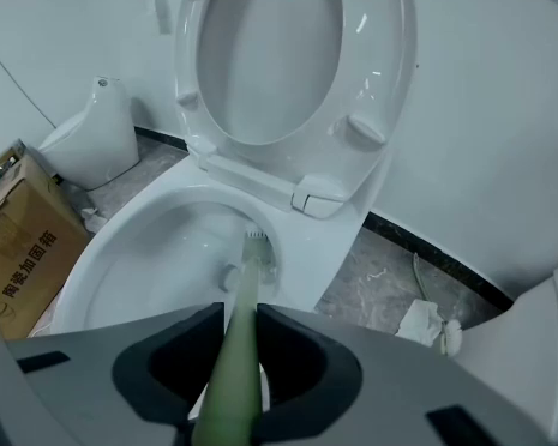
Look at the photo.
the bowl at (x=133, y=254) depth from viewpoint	28.0 cm.
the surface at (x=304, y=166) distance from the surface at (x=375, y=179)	10.4 cm.
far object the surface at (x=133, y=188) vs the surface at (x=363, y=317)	The surface at (x=133, y=188).
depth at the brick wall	Not visible.
